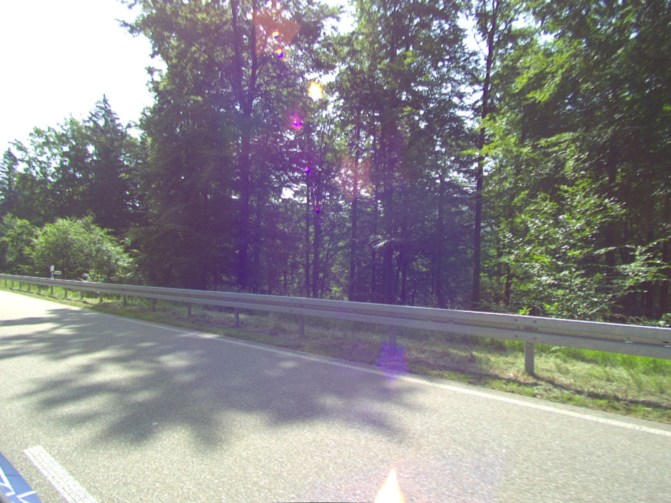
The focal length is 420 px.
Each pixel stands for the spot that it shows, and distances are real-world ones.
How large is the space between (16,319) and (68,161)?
196ft

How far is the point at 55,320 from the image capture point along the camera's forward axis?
1073 cm

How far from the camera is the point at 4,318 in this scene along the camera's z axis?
1110 cm

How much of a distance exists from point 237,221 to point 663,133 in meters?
22.3

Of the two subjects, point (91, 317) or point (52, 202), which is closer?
point (91, 317)

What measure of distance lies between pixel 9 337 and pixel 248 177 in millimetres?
21919

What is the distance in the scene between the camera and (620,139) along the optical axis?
12.1 meters

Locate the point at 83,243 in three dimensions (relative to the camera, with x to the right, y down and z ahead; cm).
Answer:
(-2072, -65, 3386)

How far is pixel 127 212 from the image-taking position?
2526 inches

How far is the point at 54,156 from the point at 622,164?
72824 millimetres

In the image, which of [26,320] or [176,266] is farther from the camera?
[176,266]

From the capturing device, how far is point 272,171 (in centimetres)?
3280

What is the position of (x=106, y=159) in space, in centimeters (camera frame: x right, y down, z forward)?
(-3157, -1227, 5683)

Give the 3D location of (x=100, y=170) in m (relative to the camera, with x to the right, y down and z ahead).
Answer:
(-33.30, -11.10, 58.38)

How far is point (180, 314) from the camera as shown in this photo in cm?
1084

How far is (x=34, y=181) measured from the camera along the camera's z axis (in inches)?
2459

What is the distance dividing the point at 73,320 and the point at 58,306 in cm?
493

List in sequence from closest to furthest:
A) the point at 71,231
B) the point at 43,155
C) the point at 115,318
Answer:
the point at 115,318 < the point at 71,231 < the point at 43,155

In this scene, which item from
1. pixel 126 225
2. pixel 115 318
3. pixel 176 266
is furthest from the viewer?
pixel 126 225

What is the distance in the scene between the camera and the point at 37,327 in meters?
9.49

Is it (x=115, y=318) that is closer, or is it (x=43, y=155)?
(x=115, y=318)

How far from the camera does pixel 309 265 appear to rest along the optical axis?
163ft

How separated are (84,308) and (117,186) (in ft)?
176
